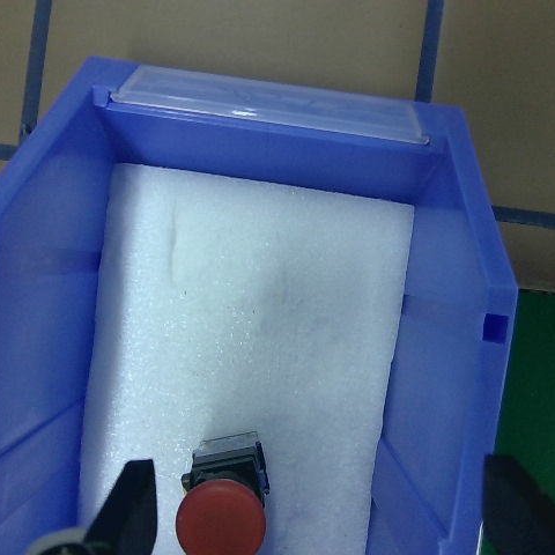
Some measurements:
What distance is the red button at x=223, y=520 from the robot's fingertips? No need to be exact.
3 inches
